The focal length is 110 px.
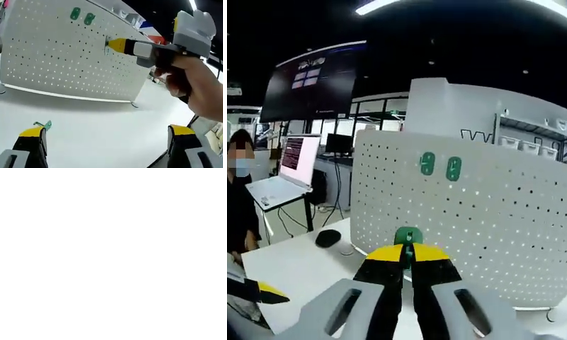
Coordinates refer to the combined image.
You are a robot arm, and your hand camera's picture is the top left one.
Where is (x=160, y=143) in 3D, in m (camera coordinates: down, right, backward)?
(0.256, 0.214, -0.384)

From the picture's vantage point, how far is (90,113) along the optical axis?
0.40 m

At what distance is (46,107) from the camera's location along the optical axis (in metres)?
0.31

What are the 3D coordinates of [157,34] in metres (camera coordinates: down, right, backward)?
(-1.993, 1.935, -3.923)

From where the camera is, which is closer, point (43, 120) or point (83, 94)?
point (43, 120)

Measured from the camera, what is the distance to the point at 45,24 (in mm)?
255

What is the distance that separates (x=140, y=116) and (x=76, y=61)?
1.390 ft

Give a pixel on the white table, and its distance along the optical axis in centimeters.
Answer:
(90, 130), 32.2 centimeters

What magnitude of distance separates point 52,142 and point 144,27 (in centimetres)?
419.9

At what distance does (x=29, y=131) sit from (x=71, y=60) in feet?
1.06

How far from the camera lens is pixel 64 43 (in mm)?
321

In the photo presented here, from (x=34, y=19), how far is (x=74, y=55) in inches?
7.65

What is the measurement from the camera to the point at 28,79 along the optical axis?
30.6cm

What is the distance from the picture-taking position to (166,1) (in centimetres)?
201.0

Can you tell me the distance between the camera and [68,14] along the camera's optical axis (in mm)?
277

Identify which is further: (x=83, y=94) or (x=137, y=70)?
(x=137, y=70)

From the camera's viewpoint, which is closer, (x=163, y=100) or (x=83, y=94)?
(x=83, y=94)

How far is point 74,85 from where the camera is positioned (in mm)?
417
